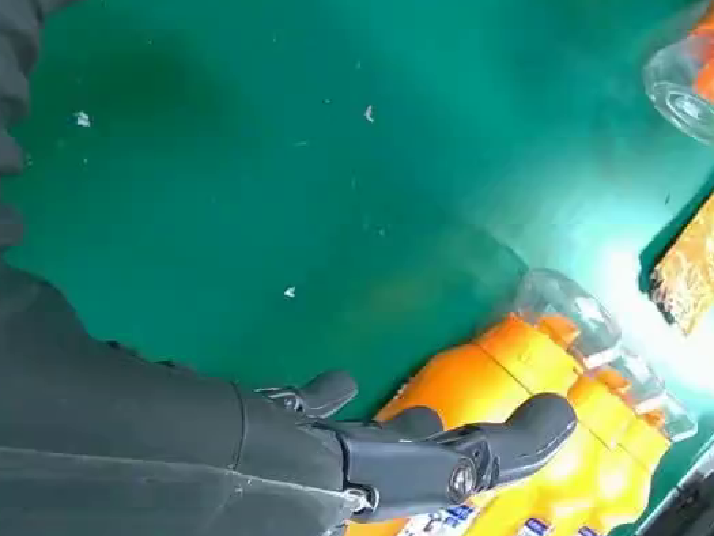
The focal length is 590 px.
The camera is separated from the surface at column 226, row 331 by 24.2 centimeters.
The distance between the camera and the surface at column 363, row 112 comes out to 22.3 centimeters.
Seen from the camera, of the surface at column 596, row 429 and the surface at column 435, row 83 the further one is the surface at column 596, row 429.
